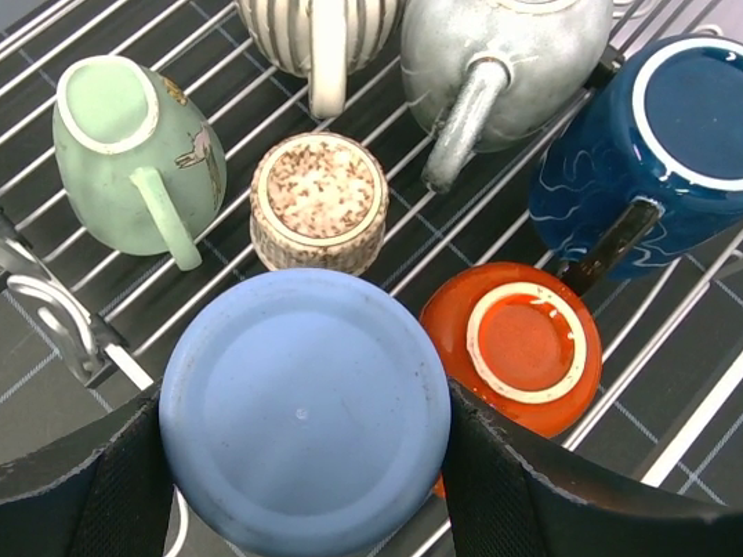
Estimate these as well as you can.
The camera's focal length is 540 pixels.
In a Ken Burns effect going from the pale green cup located at (140, 154) to the dark blue mug located at (655, 167), does the view drift right or left? -> right
The gripper is over the orange glazed cup located at (507, 326) and must go to the dark blue mug located at (655, 167). Which way across the image should it move, right or left? -> right
If the orange glazed cup located at (507, 326) is going to bump into the pale green cup located at (140, 154) by moving sideways, it has to move which way in the picture, left or right? -> left
Suppose the photo is turned upside down. Does the dark blue mug located at (655, 167) end up nearer the top than the orange glazed cup located at (507, 326)? -> no
